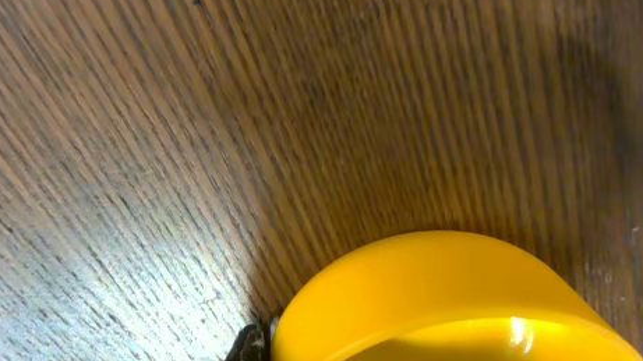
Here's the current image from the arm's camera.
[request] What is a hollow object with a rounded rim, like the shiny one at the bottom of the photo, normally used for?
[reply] Holding or scooping things
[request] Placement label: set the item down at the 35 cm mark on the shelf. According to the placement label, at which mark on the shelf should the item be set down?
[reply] The item should be set down at the 35 cm mark.
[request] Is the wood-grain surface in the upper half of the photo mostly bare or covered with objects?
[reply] Mostly bare
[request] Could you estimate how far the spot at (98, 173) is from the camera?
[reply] 8.0 cm
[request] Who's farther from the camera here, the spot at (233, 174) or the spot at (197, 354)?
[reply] the spot at (197, 354)
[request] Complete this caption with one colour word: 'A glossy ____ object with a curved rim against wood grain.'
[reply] Yellow
